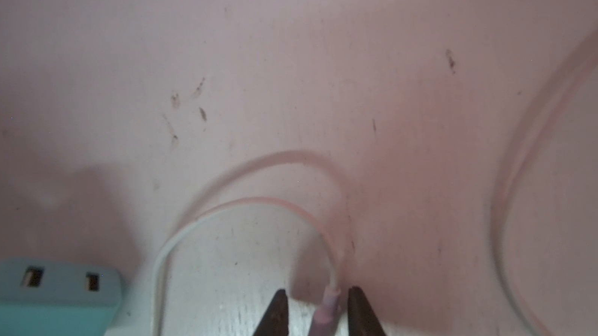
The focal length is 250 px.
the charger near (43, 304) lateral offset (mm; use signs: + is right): -103
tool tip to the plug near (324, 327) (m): 0.008
